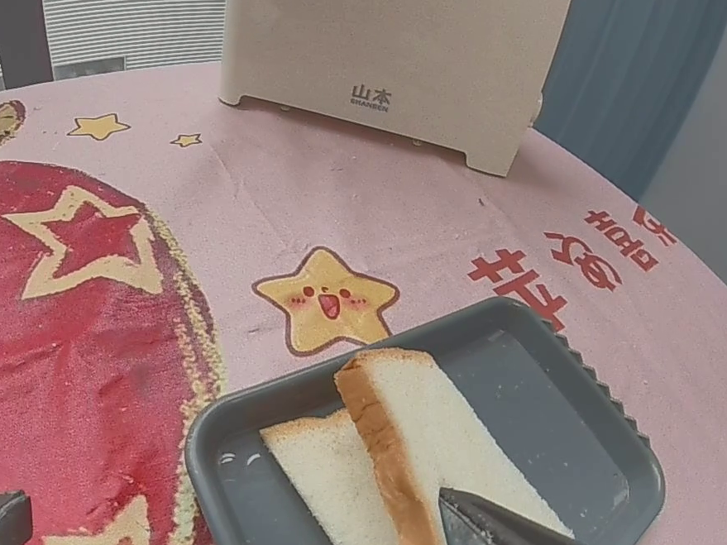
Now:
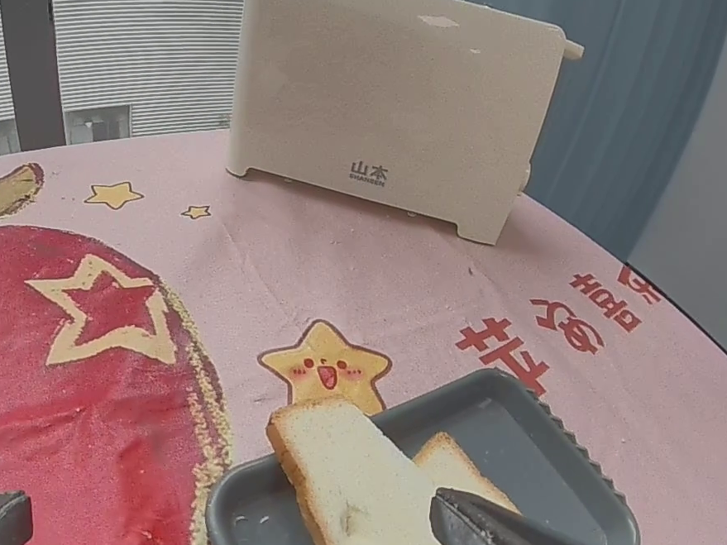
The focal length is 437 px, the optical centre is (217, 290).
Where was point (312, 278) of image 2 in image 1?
[311, 204]
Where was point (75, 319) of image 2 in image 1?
[54, 251]
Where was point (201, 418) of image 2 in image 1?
[189, 350]
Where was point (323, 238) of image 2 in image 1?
[323, 165]
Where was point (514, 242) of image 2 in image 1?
[525, 175]
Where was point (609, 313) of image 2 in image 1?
[625, 252]
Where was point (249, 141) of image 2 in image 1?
[242, 67]
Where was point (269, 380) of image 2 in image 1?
[265, 309]
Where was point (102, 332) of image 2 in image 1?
[83, 264]
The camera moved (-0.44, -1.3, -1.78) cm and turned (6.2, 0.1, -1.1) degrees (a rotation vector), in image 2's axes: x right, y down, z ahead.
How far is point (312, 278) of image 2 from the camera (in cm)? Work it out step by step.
Same point in image 1: (311, 204)
Lens distortion: small
Corrected for the turn = (311, 204) rotated by (-6.2, -0.1, 1.1) degrees = (310, 254)
Disparity in y = 254 − 278 = -24 px
Pixels from centre = 254 − 290 = -36 px
Depth = (focal length × move down − pixels from centre × move ahead) / disparity = (437 × (-1.3) − (-36) × (-1.78)) / (-24) = (-568.1 − 64.08) / (-24) = -632.18 / (-24) = 26.3 cm
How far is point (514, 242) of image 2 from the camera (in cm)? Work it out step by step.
Same point in image 1: (525, 175)
Lens distortion: too large to triangulate
Depth by eye ≈ 30.8 cm
